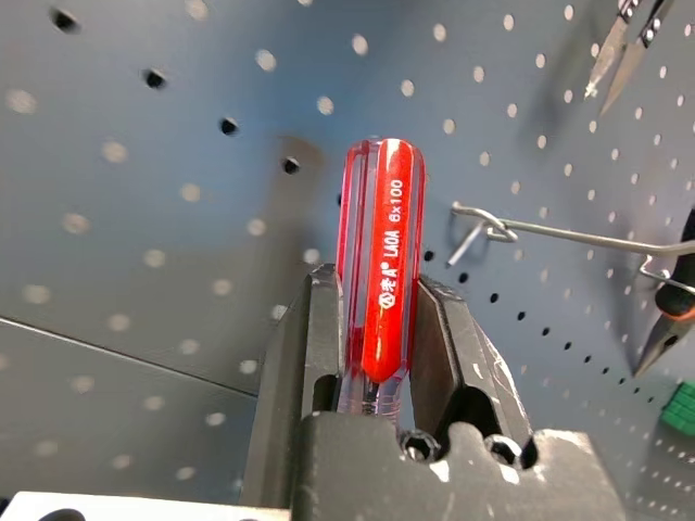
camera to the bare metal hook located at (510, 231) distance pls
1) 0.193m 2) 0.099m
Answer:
1) 0.193m
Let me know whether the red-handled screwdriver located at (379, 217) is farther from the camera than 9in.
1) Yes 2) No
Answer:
2) No
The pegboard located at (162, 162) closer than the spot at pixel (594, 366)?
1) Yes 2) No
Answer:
1) Yes
